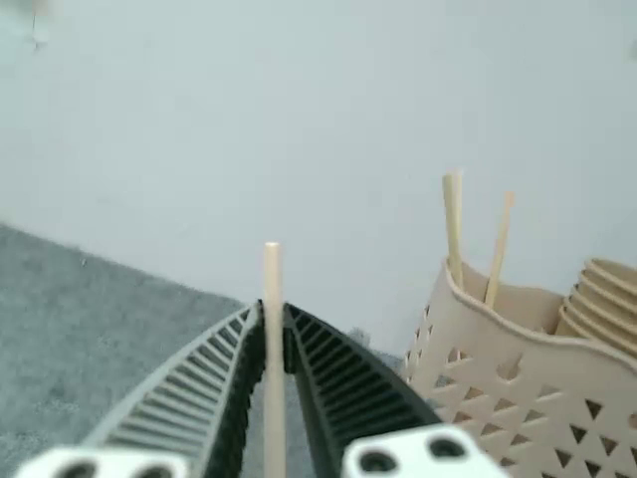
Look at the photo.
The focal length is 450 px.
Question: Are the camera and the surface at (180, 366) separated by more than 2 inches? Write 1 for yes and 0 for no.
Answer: 1

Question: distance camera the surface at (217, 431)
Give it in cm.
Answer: Roughly 8 centimetres from the viewpoint.

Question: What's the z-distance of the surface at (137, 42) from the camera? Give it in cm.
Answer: Somewhere near 43 centimetres.

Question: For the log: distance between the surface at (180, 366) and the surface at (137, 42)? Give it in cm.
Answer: My estimate is 42 centimetres.

